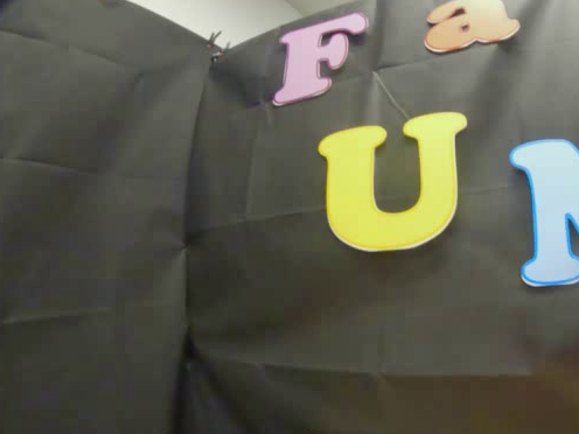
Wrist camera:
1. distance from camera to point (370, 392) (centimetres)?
73.2 centimetres
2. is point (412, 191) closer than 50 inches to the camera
Yes
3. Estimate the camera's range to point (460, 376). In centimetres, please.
62.1 centimetres
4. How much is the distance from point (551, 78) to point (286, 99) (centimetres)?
77.2 centimetres
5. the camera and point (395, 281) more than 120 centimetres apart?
No
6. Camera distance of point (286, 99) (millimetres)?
1165 millimetres
